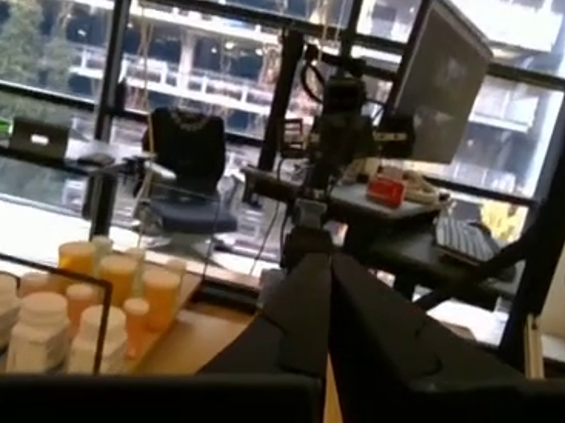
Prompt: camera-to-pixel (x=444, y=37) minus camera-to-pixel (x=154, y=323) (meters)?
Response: 0.59

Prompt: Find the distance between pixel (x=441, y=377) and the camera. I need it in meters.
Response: 0.06

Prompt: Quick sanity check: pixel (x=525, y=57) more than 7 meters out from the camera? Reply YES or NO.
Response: NO.

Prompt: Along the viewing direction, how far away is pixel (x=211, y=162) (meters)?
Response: 3.24

